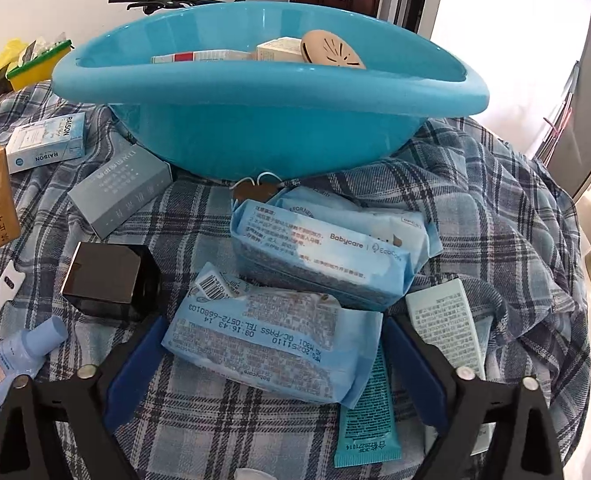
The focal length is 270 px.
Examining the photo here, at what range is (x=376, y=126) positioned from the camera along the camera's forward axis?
11.9cm

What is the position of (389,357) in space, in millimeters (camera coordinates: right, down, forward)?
(41, 51, 104)

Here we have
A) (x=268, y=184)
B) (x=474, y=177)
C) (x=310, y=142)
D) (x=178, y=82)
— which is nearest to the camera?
(x=178, y=82)

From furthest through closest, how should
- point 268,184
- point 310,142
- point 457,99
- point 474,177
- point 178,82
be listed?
point 474,177 > point 268,184 > point 310,142 > point 457,99 > point 178,82

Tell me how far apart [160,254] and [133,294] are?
4.6cm

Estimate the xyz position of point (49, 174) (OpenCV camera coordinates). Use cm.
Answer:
(-21.6, -5.9, 16.0)

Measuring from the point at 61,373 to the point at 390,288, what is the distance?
0.529ft

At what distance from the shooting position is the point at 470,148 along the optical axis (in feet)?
0.63

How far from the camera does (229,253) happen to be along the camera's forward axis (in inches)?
5.56

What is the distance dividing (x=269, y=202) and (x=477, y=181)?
0.550ft

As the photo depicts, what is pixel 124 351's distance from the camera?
2.86 inches

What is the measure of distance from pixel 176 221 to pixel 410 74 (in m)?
0.25

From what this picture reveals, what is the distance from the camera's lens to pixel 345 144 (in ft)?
0.42

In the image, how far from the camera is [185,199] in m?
0.16

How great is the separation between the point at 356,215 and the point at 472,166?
14.7 centimetres

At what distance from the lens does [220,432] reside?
0.299 feet

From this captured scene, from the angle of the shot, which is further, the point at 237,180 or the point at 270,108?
the point at 237,180

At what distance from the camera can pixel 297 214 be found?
0.369 ft

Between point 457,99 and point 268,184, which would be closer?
point 457,99

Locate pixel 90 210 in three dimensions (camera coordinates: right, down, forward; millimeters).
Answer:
(-122, -18, 127)

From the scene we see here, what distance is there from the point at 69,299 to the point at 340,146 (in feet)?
0.50

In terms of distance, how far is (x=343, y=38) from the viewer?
0.873 ft

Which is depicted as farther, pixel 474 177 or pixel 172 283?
pixel 474 177
